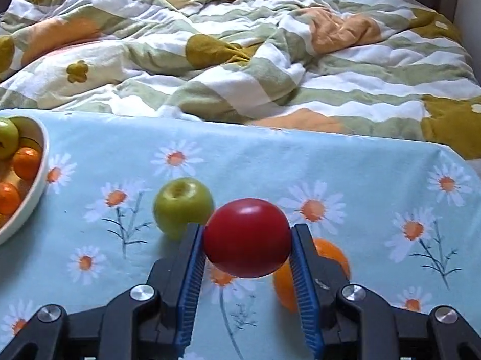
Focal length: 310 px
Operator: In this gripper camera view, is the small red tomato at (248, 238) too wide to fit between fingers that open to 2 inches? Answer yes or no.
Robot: No.
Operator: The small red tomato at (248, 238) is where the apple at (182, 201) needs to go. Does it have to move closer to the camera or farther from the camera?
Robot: Closer.
